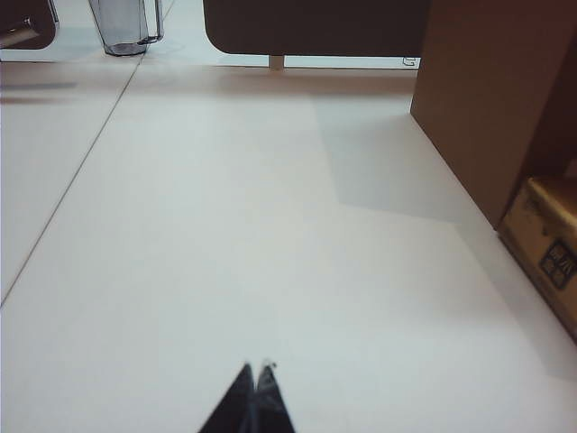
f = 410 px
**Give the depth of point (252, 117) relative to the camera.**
Point (252, 117) sits about 0.48 metres away.

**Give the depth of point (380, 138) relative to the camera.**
Point (380, 138) sits about 0.46 metres away.

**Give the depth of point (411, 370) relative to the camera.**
Point (411, 370) sits about 0.23 metres away.

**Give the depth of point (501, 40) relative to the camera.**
Point (501, 40) sits about 0.32 metres away.

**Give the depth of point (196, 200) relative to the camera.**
Point (196, 200) sits about 0.35 metres away.

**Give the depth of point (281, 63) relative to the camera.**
Point (281, 63) sits about 0.62 metres away.

